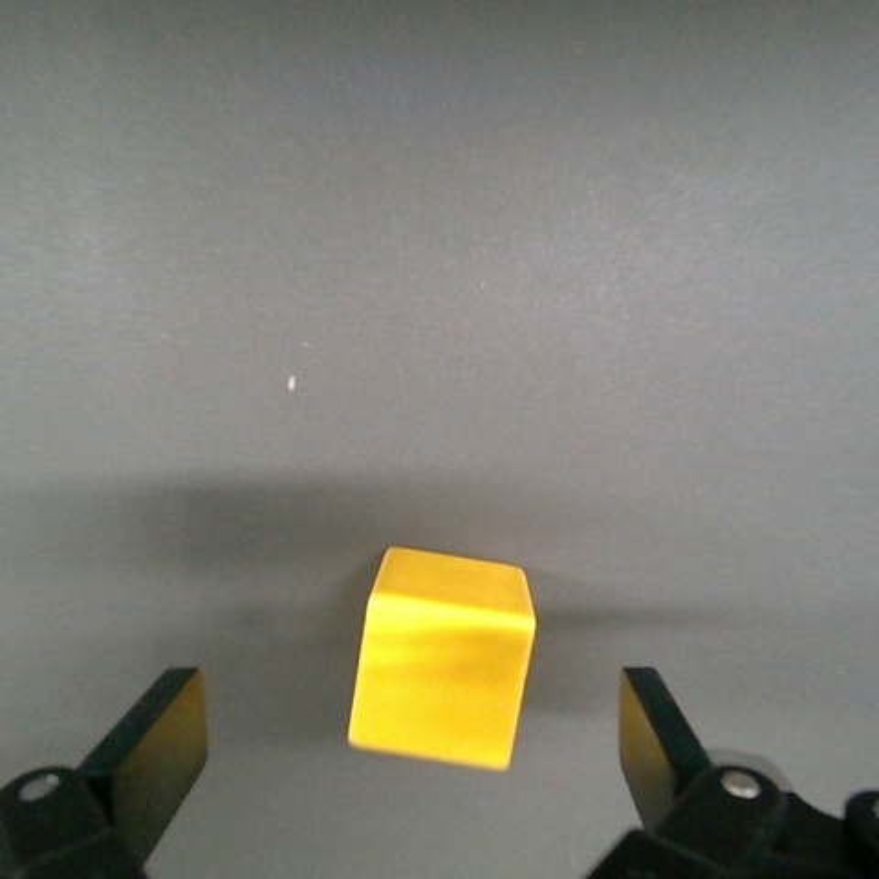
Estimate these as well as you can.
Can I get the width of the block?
4.8 cm.
